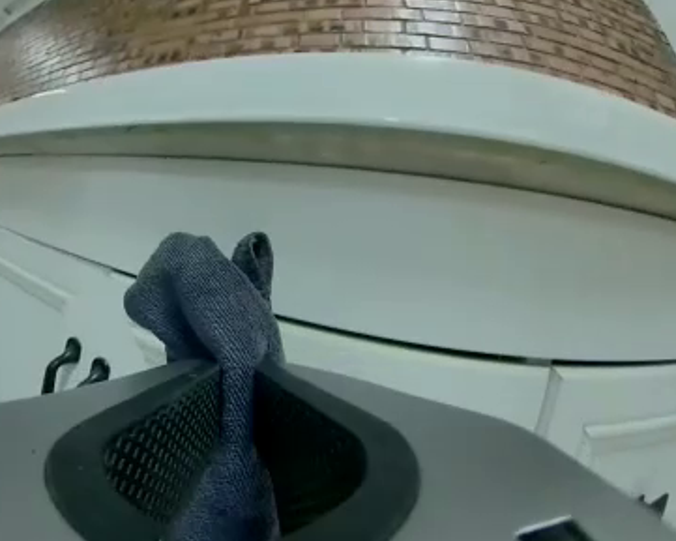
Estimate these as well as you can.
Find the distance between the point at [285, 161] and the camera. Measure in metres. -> The depth is 0.165 m.
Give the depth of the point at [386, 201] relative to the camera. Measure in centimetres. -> I'd estimate 16.1 cm.
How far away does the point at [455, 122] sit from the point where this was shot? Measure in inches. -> I'd say 5.0 in.
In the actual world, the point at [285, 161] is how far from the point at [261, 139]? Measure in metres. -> I'd say 0.023 m.
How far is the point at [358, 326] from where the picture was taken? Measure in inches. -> 6.2 in.
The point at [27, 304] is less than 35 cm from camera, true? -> Yes
